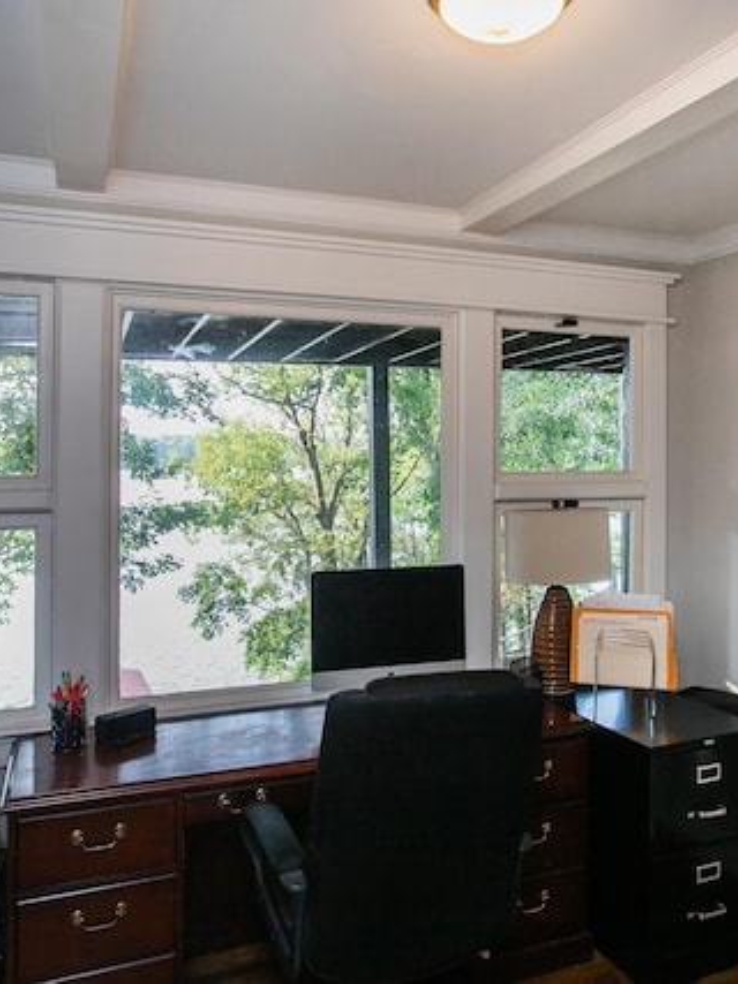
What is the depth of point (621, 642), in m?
2.438
